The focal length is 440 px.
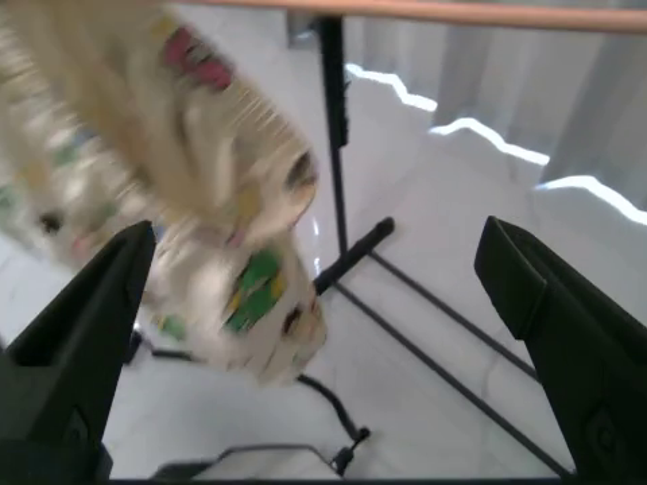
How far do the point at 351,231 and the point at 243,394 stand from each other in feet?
1.865

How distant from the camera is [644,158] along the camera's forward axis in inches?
50.28

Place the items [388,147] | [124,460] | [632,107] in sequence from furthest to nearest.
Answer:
[388,147], [632,107], [124,460]

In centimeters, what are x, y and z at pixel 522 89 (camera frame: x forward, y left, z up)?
(141.4, -61.8, 47.9)

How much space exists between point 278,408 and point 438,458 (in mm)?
373

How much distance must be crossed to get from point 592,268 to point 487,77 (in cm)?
68.7

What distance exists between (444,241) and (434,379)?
40.9 centimetres

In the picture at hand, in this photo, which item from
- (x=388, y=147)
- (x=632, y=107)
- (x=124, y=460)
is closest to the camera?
(x=124, y=460)

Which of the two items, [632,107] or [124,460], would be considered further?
[632,107]

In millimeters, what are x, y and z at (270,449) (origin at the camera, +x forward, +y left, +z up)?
(801, 100, -385)

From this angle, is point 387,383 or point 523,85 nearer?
point 387,383

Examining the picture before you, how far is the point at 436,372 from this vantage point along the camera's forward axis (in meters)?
1.074

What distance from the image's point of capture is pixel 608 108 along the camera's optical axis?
4.006ft

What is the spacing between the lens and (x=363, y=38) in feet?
5.635

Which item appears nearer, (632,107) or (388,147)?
(632,107)

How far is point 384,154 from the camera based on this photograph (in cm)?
150.9

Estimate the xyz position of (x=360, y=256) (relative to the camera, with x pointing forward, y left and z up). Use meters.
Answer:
(1.270, -0.103, -0.041)

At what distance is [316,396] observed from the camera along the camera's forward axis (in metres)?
1.053

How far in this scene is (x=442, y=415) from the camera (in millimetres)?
1018

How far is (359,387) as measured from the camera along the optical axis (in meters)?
1.066

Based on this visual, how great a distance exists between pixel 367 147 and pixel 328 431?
3.102 feet

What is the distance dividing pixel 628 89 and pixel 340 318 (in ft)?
3.109

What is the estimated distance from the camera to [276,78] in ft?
5.930
